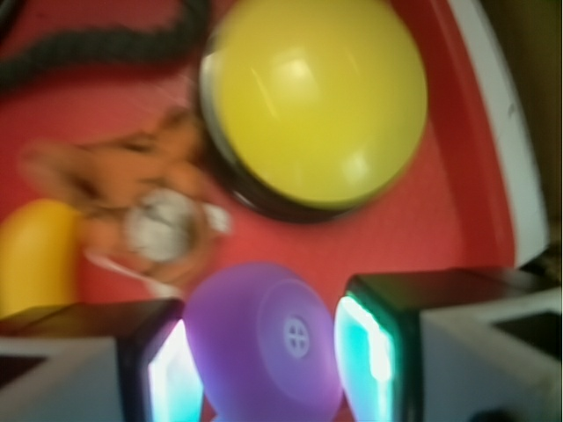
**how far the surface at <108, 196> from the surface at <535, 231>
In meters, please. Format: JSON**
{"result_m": 0.231}

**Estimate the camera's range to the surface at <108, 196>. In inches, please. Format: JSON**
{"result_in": 4.7}

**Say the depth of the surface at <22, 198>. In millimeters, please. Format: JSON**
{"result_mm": 119}

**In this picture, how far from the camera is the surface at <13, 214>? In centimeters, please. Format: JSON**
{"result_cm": 11.9}

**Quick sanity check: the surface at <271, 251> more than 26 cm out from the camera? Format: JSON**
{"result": false}

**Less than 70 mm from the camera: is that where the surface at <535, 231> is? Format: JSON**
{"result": false}

